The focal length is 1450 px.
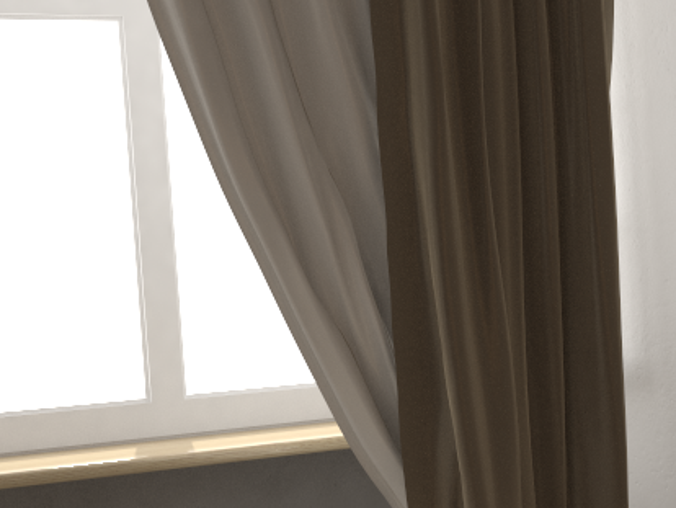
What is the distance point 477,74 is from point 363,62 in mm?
208

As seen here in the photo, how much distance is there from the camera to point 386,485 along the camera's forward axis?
8.80ft

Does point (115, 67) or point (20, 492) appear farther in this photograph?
point (115, 67)

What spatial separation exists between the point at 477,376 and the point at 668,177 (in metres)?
0.66

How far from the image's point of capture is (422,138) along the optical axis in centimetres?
257

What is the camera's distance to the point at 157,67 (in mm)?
3371

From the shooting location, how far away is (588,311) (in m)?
2.74

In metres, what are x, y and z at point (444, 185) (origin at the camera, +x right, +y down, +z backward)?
(0.19, -0.12, -2.55)

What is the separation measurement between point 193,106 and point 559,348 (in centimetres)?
82

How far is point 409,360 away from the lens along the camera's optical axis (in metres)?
2.59

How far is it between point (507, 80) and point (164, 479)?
46.2 inches

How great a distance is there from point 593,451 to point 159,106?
1.31 meters

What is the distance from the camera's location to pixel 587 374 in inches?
108

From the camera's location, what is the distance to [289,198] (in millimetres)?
2608

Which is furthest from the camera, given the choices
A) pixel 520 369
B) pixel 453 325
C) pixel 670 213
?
pixel 670 213

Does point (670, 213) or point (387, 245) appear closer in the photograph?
point (387, 245)

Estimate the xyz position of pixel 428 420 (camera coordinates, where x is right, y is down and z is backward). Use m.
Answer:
(0.16, 0.30, -2.60)

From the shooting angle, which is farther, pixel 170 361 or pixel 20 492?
pixel 170 361

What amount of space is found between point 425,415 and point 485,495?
0.60 ft

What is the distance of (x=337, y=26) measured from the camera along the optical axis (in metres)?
2.62

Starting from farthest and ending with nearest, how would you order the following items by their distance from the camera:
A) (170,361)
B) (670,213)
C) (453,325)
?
(170,361) > (670,213) > (453,325)

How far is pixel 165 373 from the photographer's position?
3330 mm

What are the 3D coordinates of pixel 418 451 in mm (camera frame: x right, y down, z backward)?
(145, 355, -2591)
